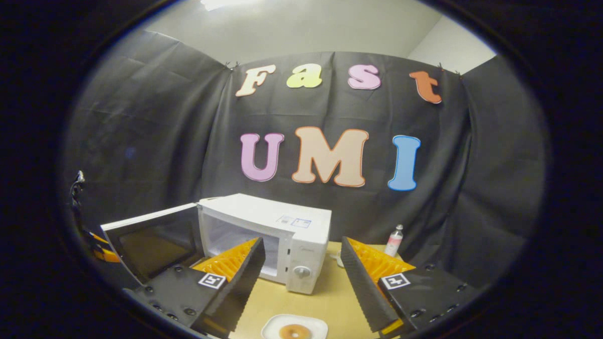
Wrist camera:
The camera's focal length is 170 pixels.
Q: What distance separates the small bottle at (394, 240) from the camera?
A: About 55.6 centimetres
